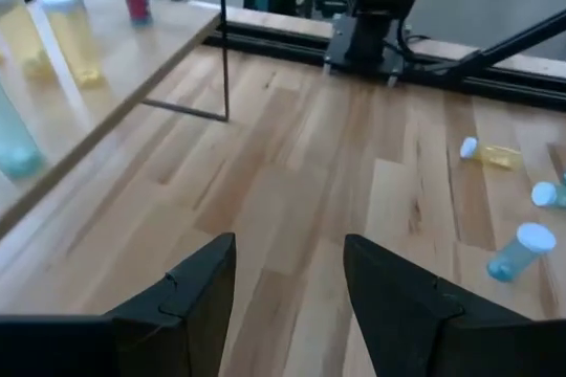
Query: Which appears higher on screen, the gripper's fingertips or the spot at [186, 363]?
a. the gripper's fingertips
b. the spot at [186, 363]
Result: a. the gripper's fingertips
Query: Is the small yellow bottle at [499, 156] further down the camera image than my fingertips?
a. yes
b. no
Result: b. no
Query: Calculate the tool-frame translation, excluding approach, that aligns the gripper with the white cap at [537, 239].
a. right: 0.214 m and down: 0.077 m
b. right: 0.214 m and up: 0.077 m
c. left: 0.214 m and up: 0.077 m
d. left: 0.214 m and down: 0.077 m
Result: a. right: 0.214 m and down: 0.077 m
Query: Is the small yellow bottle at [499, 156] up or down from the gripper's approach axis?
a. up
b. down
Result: b. down
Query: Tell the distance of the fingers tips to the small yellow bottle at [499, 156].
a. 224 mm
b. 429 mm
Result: b. 429 mm
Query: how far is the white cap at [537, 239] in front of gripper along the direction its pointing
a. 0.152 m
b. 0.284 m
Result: a. 0.152 m
